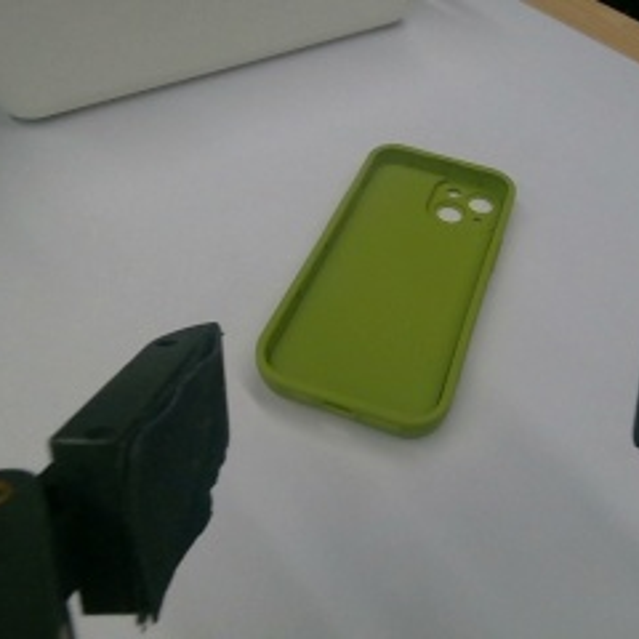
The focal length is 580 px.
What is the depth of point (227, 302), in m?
0.244
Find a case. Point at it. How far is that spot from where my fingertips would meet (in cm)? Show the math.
Where the fingertips would meet: at (425, 353), depth ≈ 11.2 cm
Case: at (390, 286), depth ≈ 25.1 cm
Forward = object depth − fingertip depth = 25.1 − 11.2 = 13.9 cm
Right of the fingertips ≈ -0.4 cm
Down from the fingertips ≈ -2.1 cm
Distance = √(forward² + right² + down²) = √(13.9² + (-0.4)² + (-2.1)²) = 14.1 cm
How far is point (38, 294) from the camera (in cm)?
24.0
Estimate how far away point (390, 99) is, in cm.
34.5
